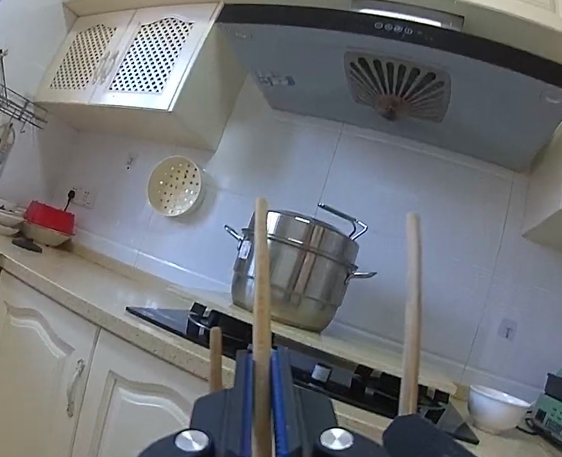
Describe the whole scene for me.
This is a kitchen with cream cabinets and pale tiled walls, seen at a tilt. A large shiny metal pot sits at the black gas stove beneath a range hood. Wooden sticks and dark gripper parts stand in the foreground.
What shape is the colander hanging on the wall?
The colander is round, like a bowl with small holes in it.
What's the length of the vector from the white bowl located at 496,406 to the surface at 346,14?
0.893 m
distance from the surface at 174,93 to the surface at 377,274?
0.809 m
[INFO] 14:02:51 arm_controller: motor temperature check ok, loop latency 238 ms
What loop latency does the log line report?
The log line reports a loop latency of 238 ms.
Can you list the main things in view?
Metal pot, stove, range hood, colander, bowls, cabinets, wooden sticks, wire rack
